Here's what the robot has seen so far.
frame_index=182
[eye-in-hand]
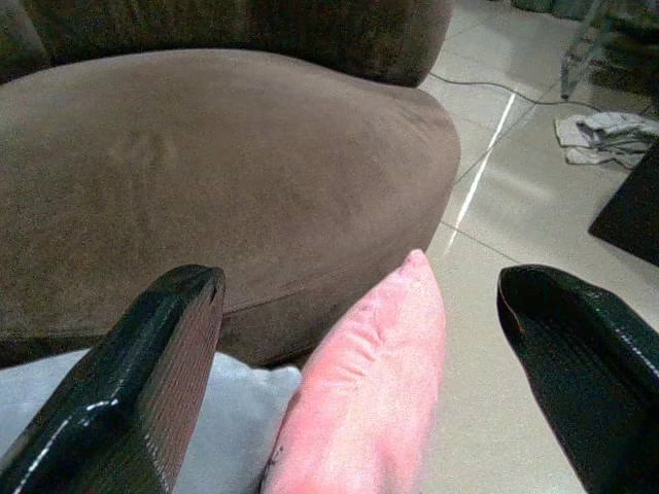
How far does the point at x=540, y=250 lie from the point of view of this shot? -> 36.9 in.
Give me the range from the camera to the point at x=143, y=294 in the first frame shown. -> 3.0 in.
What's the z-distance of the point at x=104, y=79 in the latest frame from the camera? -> 21.2 in.
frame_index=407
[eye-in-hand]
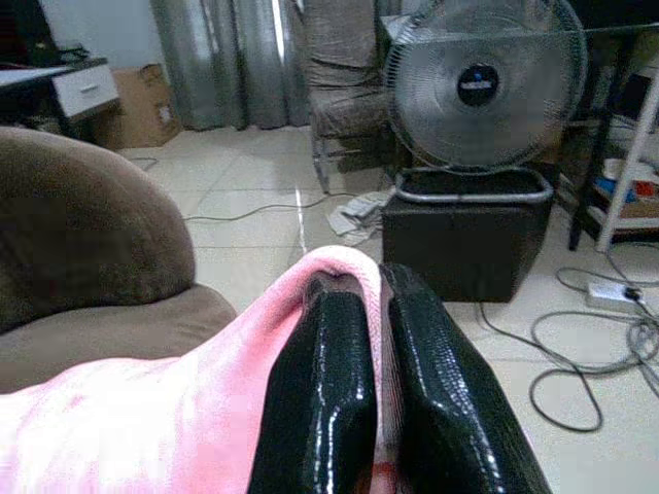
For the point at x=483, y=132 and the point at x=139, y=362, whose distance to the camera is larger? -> The point at x=483, y=132.
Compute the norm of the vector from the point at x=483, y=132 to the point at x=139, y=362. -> 38.6 in.
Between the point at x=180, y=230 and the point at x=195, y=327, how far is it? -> 7.1 in.
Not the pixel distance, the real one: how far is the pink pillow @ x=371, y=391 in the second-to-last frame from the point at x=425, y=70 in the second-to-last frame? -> 21.1 in.
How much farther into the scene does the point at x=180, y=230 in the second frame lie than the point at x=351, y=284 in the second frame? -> 26.3 in.
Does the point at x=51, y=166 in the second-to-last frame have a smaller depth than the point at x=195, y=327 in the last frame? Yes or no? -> Yes.
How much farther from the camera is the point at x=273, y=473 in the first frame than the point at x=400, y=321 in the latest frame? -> 8.3 in.
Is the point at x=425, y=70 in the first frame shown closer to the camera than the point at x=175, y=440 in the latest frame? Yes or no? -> No.
